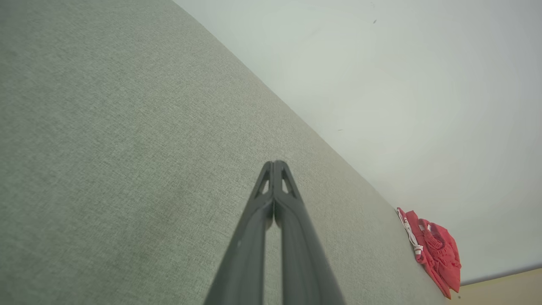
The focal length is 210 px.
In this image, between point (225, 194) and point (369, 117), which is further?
point (369, 117)

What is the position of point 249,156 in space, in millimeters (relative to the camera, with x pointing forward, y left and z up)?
(266, 29, 7)

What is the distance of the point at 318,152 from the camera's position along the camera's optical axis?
419mm

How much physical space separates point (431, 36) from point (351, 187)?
434mm

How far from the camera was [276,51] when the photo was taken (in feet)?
1.824

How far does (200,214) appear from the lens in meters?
0.189

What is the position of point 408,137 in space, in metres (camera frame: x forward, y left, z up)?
(0.654, -0.440, 0.081)

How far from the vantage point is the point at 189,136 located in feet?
0.729

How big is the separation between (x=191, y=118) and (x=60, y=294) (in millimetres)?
182

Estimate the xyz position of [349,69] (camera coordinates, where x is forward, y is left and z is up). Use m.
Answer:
(0.558, -0.215, 0.255)

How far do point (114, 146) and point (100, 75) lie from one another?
81mm

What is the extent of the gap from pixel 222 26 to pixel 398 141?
0.633 m

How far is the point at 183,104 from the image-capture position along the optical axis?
24.0 cm

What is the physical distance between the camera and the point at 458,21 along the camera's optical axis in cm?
46.4

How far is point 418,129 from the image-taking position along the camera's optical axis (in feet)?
2.081

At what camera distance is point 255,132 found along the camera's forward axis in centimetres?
30.4

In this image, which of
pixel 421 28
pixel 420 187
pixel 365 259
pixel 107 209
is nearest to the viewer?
pixel 107 209

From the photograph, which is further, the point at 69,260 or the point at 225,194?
the point at 225,194

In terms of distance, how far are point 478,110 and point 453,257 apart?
430 mm

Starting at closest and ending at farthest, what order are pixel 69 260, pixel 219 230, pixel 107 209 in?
pixel 69 260 < pixel 107 209 < pixel 219 230

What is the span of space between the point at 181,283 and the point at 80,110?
16.2 centimetres

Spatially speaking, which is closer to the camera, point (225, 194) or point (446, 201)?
point (225, 194)

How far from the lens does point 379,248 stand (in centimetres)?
37.9
